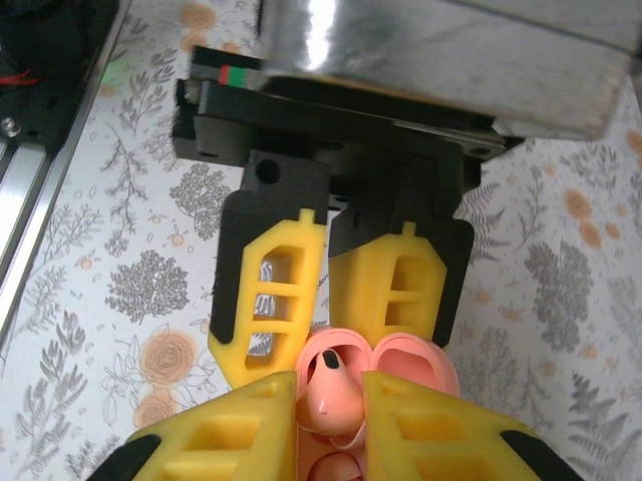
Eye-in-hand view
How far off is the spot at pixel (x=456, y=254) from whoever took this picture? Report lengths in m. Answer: 0.120m
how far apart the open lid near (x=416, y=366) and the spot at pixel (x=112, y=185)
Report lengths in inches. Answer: 12.7in
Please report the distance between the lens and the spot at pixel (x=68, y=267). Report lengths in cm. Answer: 30.8cm
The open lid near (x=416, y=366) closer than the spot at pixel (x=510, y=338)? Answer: yes
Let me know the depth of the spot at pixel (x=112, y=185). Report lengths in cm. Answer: 33.9cm
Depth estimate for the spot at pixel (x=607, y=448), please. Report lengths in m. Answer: 0.373m
